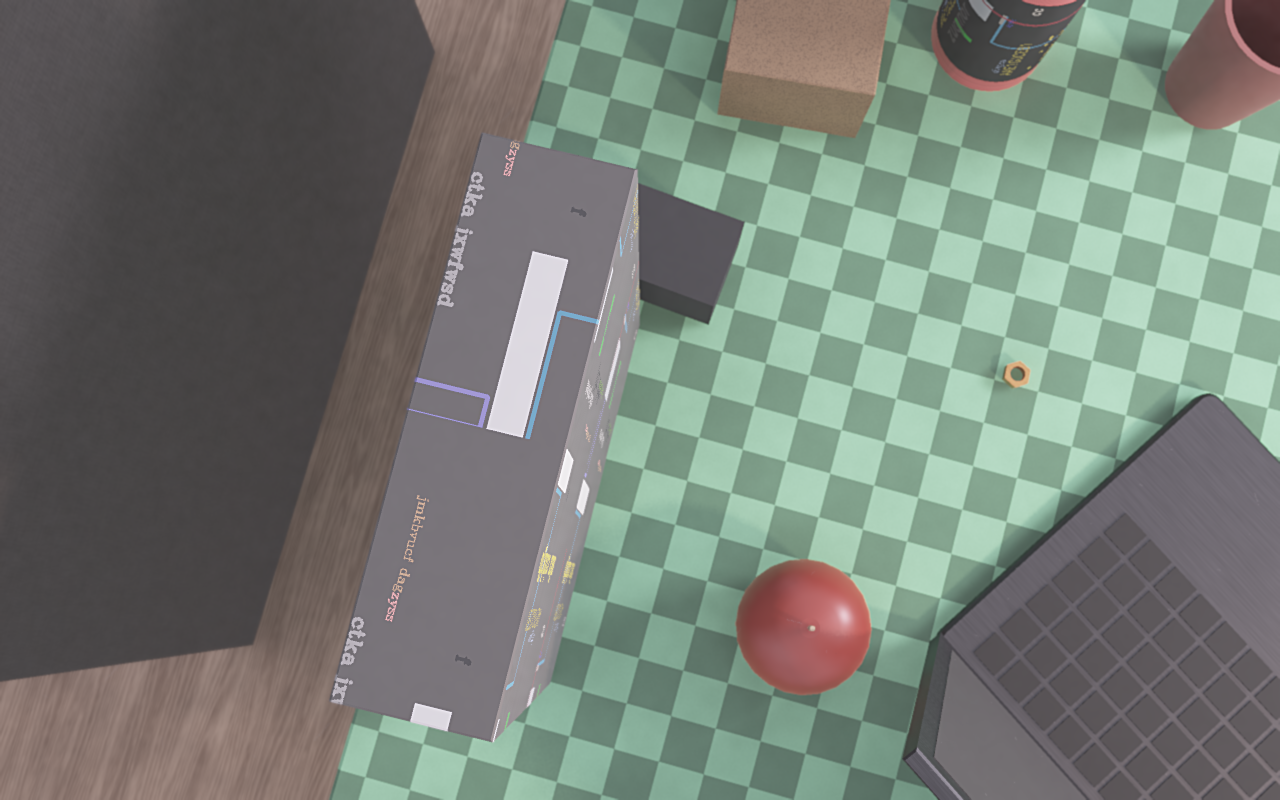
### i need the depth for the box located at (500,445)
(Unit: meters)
0.485

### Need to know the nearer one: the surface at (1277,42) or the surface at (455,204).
surface at (1277,42)

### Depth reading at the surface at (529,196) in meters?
0.496

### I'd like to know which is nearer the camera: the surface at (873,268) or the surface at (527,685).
surface at (527,685)

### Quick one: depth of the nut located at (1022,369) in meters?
0.783

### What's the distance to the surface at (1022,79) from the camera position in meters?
0.804

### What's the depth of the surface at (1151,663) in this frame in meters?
0.754

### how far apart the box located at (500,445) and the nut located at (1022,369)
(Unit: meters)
0.394

